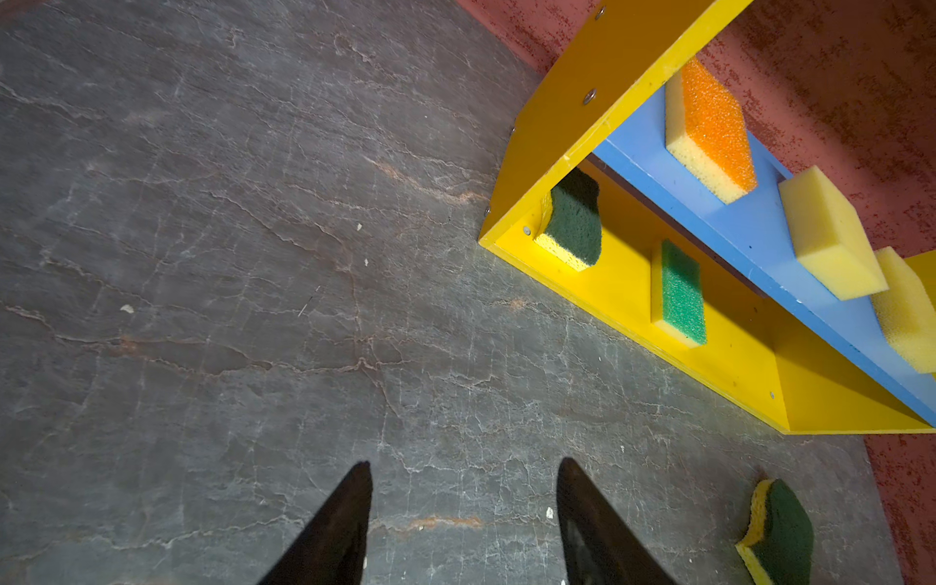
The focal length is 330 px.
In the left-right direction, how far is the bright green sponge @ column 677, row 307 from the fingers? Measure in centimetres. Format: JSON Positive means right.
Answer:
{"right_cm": 25.3}
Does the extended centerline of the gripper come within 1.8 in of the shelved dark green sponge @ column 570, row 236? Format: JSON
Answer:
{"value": false}
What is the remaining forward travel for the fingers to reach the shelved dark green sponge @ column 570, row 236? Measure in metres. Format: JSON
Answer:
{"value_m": 0.257}
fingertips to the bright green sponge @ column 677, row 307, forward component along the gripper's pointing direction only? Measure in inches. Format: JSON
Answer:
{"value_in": 10.7}
